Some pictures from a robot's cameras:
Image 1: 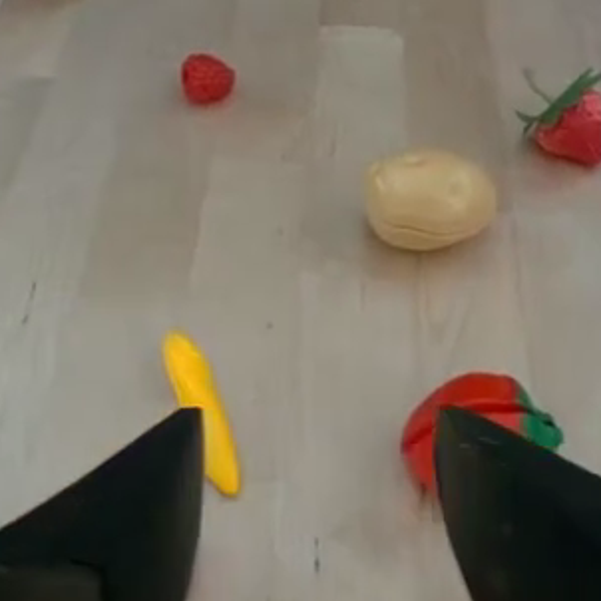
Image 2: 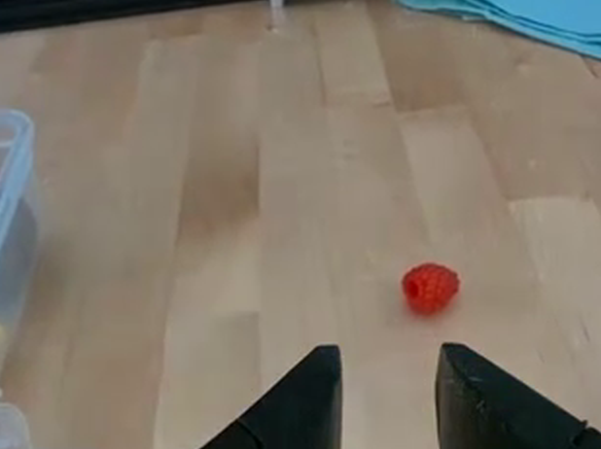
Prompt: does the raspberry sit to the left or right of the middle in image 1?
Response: Left.

